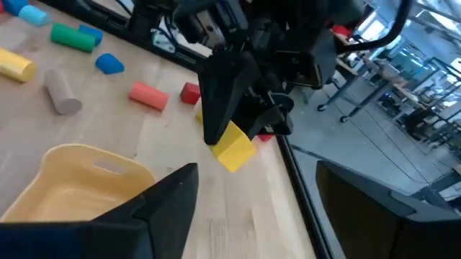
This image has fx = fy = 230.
how far to strafe and how far to raise or lower to aim at the yellow block located at [18, 67]
A: left by 0.278 m, down by 0.027 m B: right by 0.278 m, up by 0.027 m C: right by 0.278 m, down by 0.027 m D: left by 0.278 m, up by 0.027 m
-> D
What is the lateral distance, with direction, from the gripper tips to the cube located at [191, 89]?
A: left by 0.091 m B: right by 0.091 m
-> A
How far ahead, along the approach direction, is the cube located at [191, 89] from the gripper fingers?
A: 0.217 m B: 0.357 m C: 0.080 m D: 0.131 m
-> B
What advance is still needed to bring the fingertips level with the yellow block located at [18, 67]?
A: 0.411 m B: 0.098 m C: 0.048 m D: 0.201 m
-> D
